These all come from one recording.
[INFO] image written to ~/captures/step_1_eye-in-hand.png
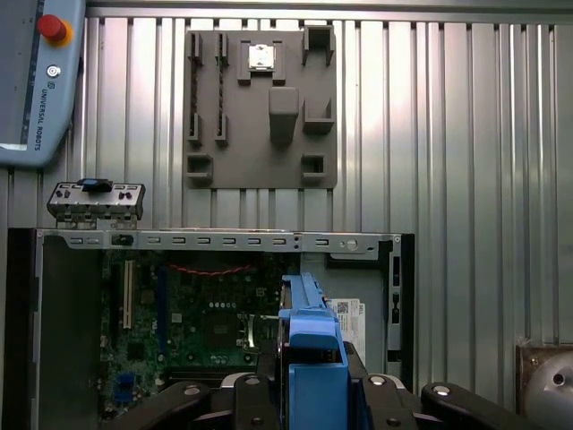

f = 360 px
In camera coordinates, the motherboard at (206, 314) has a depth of forty-six centimetres.
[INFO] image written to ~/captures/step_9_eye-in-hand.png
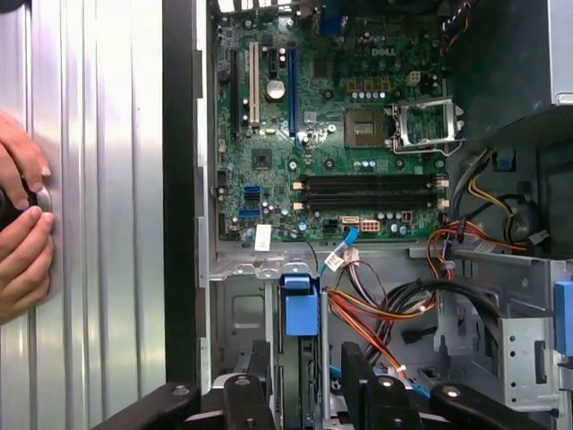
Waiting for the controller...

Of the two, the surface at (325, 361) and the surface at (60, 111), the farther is the surface at (60, 111).
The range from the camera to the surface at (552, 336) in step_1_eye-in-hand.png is forty-nine centimetres.
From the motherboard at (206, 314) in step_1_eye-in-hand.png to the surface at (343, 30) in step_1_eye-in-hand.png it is forty-four centimetres.
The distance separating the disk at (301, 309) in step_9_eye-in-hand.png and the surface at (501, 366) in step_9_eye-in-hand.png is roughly fourteen centimetres.
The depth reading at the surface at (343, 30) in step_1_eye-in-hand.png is fifty centimetres.
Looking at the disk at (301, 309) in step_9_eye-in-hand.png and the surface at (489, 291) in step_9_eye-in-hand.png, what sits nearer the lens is the disk at (301, 309) in step_9_eye-in-hand.png.
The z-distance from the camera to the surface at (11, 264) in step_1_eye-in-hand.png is thirty-one centimetres.
